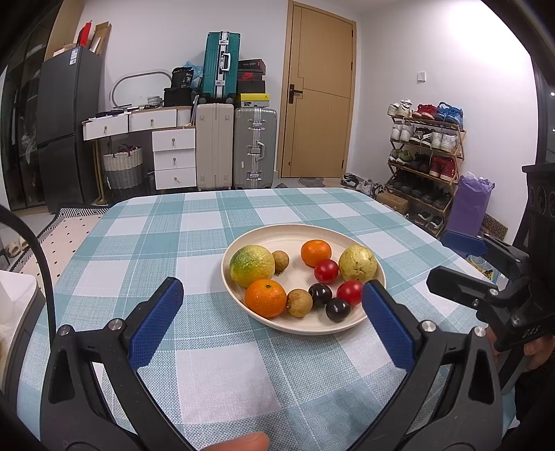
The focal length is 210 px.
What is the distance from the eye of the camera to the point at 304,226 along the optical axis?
378 millimetres

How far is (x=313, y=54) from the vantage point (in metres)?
1.949

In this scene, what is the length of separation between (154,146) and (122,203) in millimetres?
1276

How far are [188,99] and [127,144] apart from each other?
0.693 metres

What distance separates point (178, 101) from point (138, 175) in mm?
722

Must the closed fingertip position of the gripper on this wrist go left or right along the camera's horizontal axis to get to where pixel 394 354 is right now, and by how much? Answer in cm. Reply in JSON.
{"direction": "right", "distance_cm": 4.7}

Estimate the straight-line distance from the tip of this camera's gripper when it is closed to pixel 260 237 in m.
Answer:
0.225

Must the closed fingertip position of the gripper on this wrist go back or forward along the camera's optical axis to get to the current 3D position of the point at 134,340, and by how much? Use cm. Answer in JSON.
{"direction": "back", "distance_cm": 7.3}

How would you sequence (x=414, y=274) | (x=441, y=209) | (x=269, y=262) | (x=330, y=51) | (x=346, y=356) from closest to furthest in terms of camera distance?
(x=346, y=356), (x=269, y=262), (x=414, y=274), (x=441, y=209), (x=330, y=51)

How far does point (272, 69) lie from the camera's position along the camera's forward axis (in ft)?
6.309

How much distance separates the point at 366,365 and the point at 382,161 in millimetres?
2492

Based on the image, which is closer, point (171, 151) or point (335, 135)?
point (171, 151)

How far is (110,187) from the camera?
1.545 metres

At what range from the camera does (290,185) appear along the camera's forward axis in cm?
229.2

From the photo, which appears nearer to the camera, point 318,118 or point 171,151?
point 171,151

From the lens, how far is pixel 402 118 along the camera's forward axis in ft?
5.074

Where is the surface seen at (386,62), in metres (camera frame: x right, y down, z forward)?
(1.382, -1.876, 1.782)

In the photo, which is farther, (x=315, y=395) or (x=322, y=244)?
(x=322, y=244)

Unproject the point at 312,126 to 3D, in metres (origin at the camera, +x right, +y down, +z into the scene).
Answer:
(0.472, -1.087, 2.334)

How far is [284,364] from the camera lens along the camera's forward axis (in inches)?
6.83

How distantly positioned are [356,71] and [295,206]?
107.17 inches

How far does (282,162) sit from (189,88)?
1.343m

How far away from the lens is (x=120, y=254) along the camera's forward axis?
0.294m

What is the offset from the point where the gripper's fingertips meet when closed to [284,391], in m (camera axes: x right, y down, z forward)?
(0.012, 0.122, 0.015)

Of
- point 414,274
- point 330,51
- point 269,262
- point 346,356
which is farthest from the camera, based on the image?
point 330,51

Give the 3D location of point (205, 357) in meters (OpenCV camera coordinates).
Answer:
(-0.066, 0.138, 0.171)

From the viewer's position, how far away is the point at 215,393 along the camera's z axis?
0.137 m
